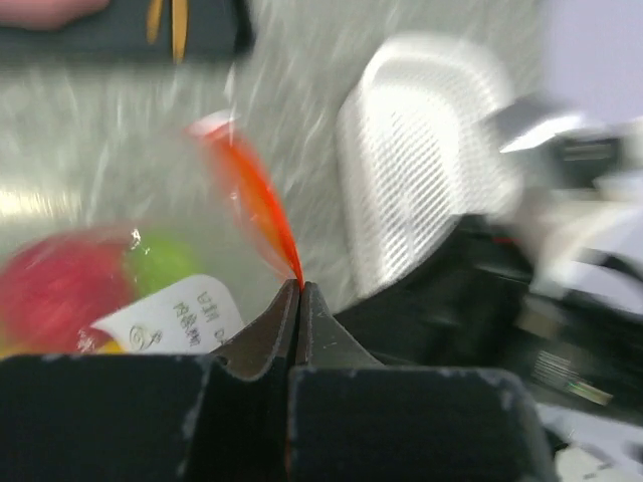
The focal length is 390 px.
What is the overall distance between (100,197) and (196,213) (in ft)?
0.288

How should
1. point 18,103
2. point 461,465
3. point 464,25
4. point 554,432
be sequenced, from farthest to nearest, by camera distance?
point 464,25 > point 554,432 > point 18,103 > point 461,465

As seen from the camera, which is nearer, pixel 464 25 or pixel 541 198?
pixel 541 198

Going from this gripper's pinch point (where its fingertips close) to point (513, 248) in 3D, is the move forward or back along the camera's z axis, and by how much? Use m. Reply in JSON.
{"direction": "forward", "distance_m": 0.027}

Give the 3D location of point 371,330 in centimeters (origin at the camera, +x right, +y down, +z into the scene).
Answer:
(2.5, 4.3, 19.4)

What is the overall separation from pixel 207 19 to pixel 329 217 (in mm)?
255

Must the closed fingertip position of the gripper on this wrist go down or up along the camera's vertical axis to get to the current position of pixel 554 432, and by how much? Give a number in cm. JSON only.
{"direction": "down", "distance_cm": 22.8}

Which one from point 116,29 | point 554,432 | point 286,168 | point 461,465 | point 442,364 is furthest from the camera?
point 554,432

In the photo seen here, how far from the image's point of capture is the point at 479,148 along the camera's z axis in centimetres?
54.8

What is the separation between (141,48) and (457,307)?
0.381 meters

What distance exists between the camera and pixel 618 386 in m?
0.179

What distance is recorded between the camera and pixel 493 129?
16.5 cm

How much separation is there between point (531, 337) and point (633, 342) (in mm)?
55

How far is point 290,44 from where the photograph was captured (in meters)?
0.466

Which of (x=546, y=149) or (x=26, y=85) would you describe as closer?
(x=546, y=149)

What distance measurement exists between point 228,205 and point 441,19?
45.4 centimetres

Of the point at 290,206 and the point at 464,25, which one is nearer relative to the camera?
the point at 290,206

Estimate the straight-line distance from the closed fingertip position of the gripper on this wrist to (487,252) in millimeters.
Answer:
81

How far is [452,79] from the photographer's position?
0.513 metres

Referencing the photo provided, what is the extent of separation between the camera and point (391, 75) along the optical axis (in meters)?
0.477

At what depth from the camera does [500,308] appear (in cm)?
16.8

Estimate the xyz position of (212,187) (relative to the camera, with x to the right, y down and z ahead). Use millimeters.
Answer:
(-113, -59, 414)

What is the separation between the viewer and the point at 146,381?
0.033 m

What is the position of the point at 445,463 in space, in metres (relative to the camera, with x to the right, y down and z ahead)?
(0.009, 0.016, 0.029)

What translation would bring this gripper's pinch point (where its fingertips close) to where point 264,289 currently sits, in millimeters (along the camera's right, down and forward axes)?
(-56, 34, 293)

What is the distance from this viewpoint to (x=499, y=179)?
533 mm

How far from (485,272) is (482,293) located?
0.010 metres
